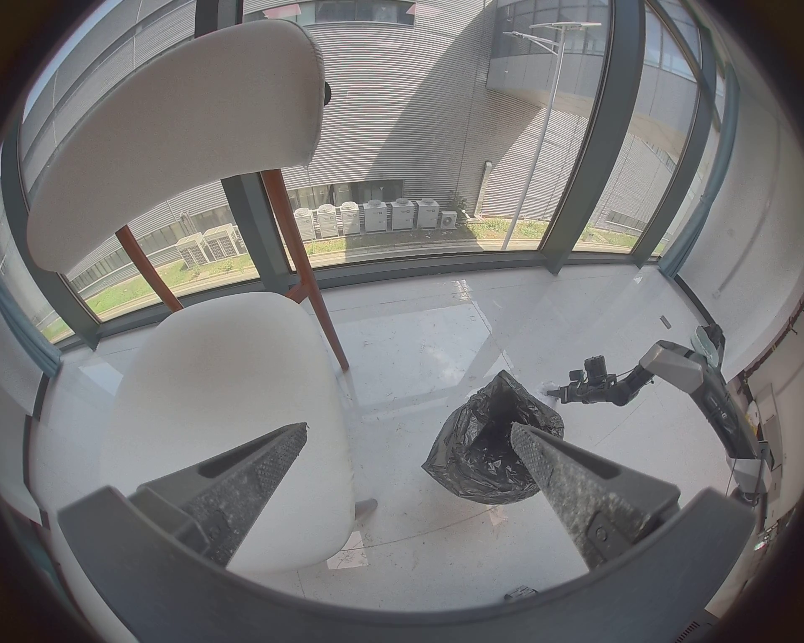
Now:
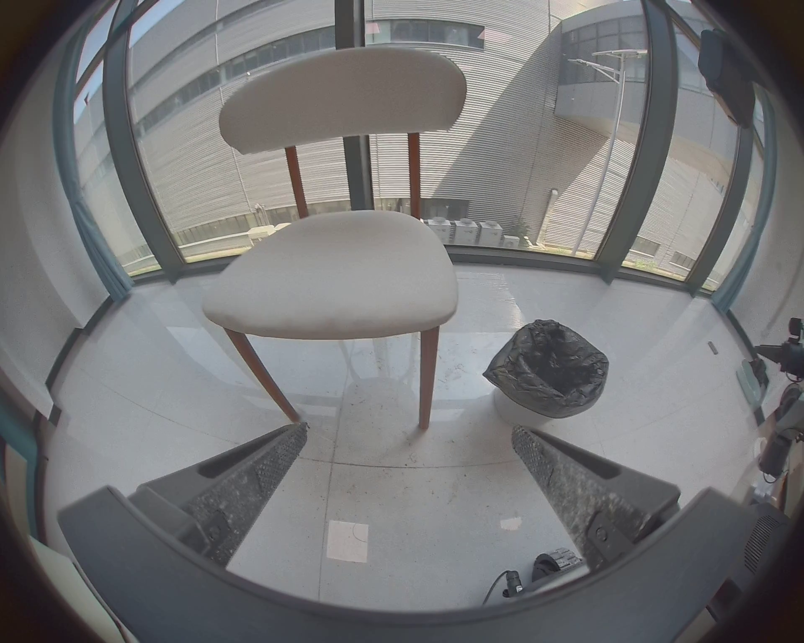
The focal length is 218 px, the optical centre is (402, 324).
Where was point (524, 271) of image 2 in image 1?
[464, 278]
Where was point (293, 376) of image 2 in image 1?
hidden
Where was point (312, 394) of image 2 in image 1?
hidden
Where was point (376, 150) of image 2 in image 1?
hidden
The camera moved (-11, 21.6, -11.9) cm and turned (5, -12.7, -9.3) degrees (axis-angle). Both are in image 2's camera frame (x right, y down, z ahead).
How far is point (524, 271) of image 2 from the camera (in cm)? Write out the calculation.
Same point in image 1: (464, 278)
Lens distortion: too large to triangulate
Depth ≈ 107.1 cm
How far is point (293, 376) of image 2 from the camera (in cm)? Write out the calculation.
Same point in image 1: hidden, so can't triangulate
Depth ≈ 66.4 cm
